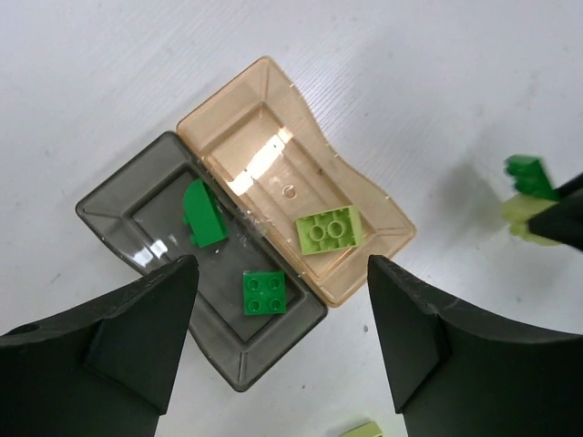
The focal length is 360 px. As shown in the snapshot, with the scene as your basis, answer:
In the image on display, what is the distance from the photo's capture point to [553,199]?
0.265 metres

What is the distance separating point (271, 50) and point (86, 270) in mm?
237

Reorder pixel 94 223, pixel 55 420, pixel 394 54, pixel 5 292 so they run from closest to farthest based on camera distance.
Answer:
pixel 55 420
pixel 94 223
pixel 5 292
pixel 394 54

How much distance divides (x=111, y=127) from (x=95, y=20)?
0.293ft

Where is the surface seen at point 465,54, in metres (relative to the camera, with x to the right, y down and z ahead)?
(0.156, -0.155, 0.323)

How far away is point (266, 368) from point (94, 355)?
16.8 centimetres

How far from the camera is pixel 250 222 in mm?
253

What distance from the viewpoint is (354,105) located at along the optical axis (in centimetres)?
30.9

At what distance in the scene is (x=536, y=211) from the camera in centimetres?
26.5

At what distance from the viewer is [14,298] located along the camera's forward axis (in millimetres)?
273

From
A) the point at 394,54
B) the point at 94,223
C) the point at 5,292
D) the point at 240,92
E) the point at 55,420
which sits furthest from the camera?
the point at 394,54

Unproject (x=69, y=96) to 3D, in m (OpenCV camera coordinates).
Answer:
(-0.181, -0.102, 0.284)

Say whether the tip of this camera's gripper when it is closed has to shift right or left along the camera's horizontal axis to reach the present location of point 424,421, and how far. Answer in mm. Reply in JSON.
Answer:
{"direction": "right", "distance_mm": 38}

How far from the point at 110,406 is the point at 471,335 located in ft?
0.263

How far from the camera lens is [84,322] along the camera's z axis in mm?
79

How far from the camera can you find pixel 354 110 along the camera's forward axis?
1.015ft

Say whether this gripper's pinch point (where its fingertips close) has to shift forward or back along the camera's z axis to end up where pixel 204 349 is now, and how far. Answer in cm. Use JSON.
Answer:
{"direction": "forward", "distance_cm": 7.8}

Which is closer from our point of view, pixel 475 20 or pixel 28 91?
pixel 28 91

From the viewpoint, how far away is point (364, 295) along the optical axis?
11.92 inches

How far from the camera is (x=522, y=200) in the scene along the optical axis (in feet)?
0.920

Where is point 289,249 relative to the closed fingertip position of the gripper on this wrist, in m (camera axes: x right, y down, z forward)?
(0.002, 0.005, 0.146)

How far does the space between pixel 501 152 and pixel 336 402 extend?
26.5 centimetres

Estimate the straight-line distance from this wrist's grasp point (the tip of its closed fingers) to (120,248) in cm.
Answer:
13.2

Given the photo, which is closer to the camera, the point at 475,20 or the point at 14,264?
the point at 14,264

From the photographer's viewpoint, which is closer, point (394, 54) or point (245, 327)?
point (245, 327)

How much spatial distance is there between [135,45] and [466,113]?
0.293 meters

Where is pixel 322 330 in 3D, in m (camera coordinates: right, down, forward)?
(0.023, 0.090, 0.297)
